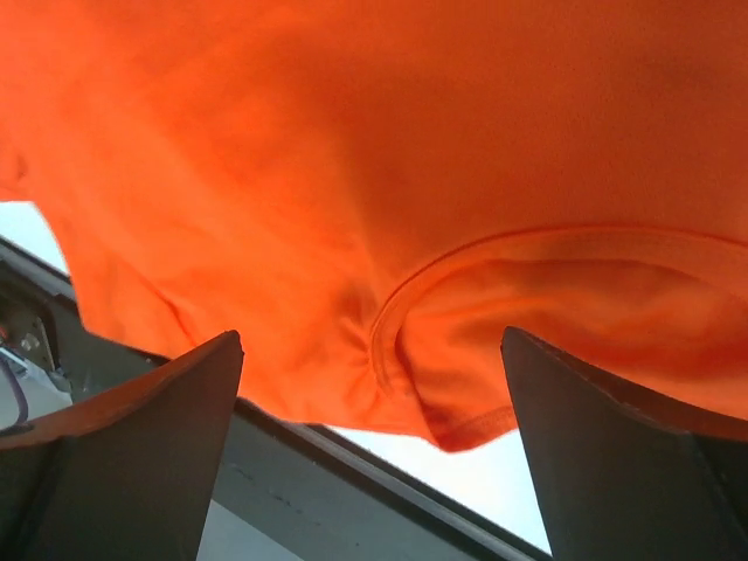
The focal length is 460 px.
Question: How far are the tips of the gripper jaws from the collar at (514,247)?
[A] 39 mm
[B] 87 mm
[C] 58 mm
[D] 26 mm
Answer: C

